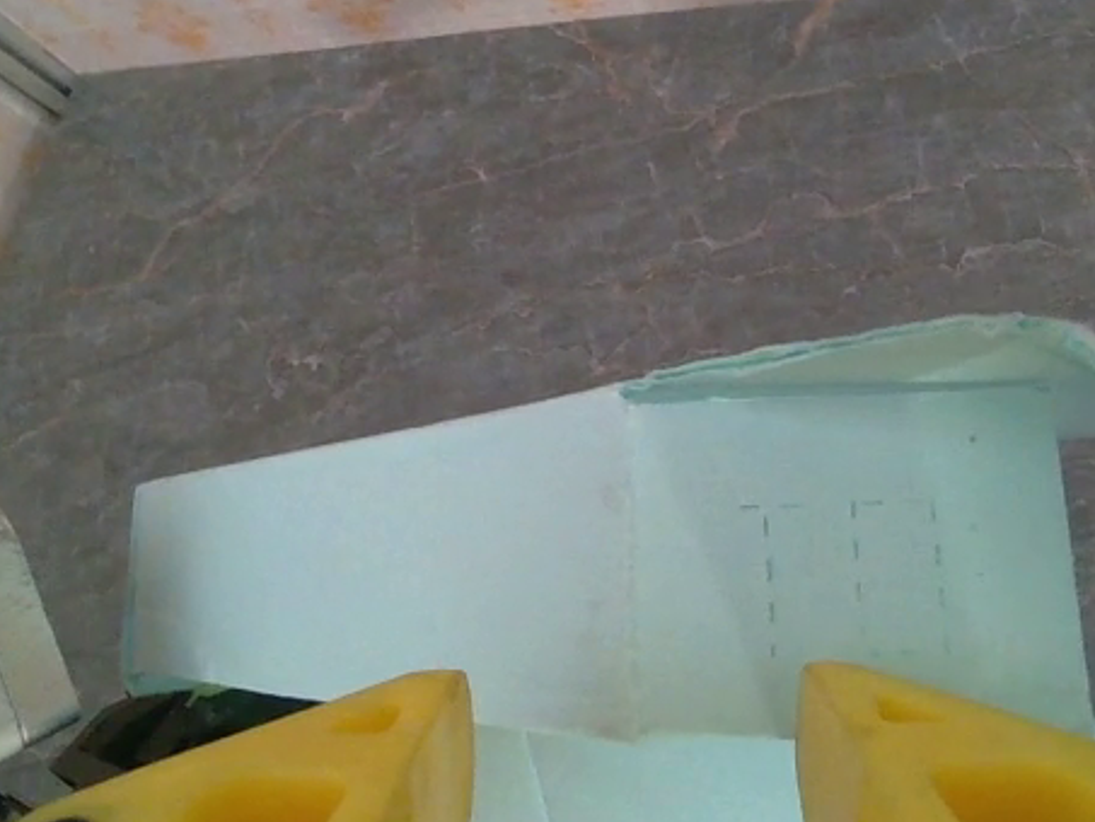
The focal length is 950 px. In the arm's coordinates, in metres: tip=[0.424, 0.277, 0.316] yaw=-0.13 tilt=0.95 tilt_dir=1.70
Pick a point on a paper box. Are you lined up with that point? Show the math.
Paper box: at (810, 533)
Going straight down, the gripper lands at: (651, 713)
Error right in the image ≈ 0.018 m
Error up in the image ≈ 0.018 m
Image right, in the arm's axes = (cos(yaw), sin(yaw)) = (cos(-0.13), sin(-0.13)) = (0.992, -0.130)
Image up, in the arm's axes = (-sin(yaw), cos(yaw)) = (0.130, 0.992)
Move = error right × image right + error up × image up = 0.018 × (0.992, -0.130) + 0.018 × (0.130, 0.992) = (0.020, 0.016) m
New position = tip + move = (0.424, 0.277) + (0.020, 0.016) = (0.444, 0.293) m
Distance to move = √(0.020² + 0.016²) = 0.026 m
Lined up (within 0.02 m)? 0.026 ≥ 0.02, so no
